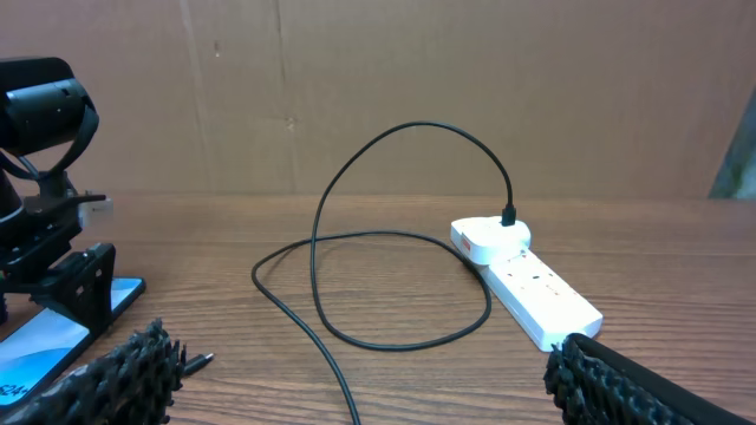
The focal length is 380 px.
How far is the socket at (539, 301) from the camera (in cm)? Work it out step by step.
Actual size ≈ 6.2 cm
Edge pixels: (516, 321), (565, 281)
Apparent size = √((565 − 516)² + (321 − 281)²) = 63 px
Depth = focal length × actual size ÷ apparent size = 380 × 6.2 ÷ 63 = 37.4 cm
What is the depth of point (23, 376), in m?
0.304
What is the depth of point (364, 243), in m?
0.495
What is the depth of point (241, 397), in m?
0.294
